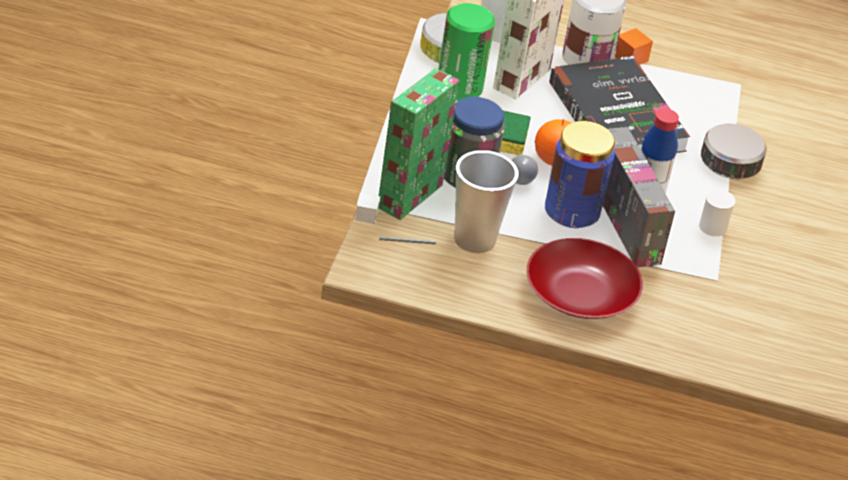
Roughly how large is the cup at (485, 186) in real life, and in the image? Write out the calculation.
True size ≈ 12.8 cm
Endpoints: (484, 252), (487, 151)
Size in the image = √((487 - 484)² + (252 - 151)²) = 101 px
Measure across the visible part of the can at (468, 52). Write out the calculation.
True size ≈ 6.3 cm
Endpoints: (441, 48), (488, 55)
Size in the image = √((488 - 441)² + (55 - 48)²) = 48 px
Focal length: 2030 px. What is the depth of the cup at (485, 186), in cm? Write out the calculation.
Distance from the camera = focal length × true size / size in the image = 2030 × 12.8 / 101 = 257.3 cm
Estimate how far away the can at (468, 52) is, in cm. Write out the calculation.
Distance from the camera = focal length × true size / size in the image = 2030 × 6.3 / 48 = 266.4 cm
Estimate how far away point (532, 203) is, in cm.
262.3
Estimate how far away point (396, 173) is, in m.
2.526
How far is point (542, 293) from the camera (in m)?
2.481
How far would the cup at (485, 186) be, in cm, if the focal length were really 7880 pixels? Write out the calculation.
Distance from the camera = focal length × true size / size in the image = 7880 × 12.8 / 101 = 998.7 cm
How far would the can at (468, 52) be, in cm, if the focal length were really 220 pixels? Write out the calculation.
Distance from the camera = focal length × true size / size in the image = 220 × 6.3 / 48 = 28.9 cm
